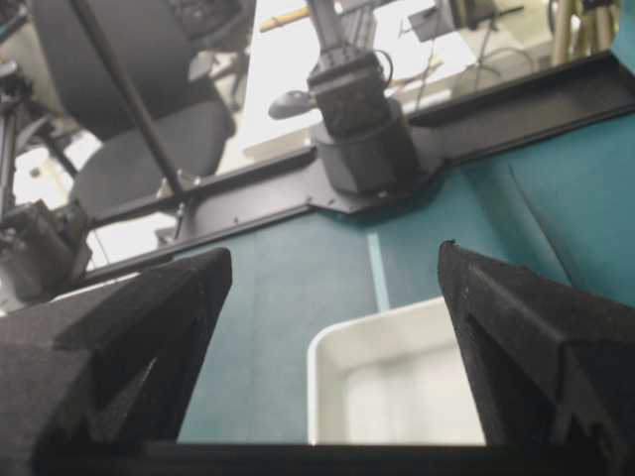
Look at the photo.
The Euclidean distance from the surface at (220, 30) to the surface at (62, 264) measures 1.9 metres.
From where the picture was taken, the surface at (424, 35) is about 1.2 metres away.
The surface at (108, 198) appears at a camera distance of 1.7 metres.
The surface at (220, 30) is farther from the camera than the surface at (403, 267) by 1.8 metres.
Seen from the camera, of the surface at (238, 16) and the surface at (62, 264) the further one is the surface at (238, 16).
